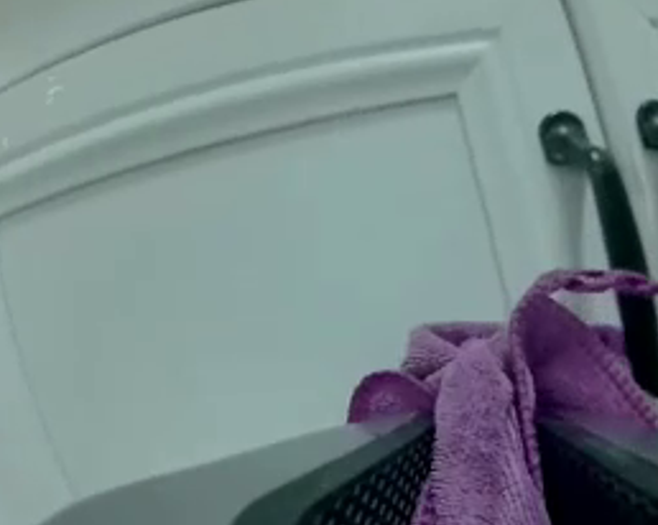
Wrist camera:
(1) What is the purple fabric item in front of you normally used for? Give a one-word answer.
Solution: Cleaning
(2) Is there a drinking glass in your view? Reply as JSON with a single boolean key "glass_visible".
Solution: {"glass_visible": false}
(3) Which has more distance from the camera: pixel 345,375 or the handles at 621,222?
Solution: pixel 345,375
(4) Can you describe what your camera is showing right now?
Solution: A pale panelled door with a dark, curved handle fills most of the view, and part of another dark handle shows at the right edge. In front of it, a purple cloth is bunched up between dark, textured gripper fingers at the bottom of the picture.
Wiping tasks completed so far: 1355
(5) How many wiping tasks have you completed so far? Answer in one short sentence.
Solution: I have completed 1355 wiping tasks so far.
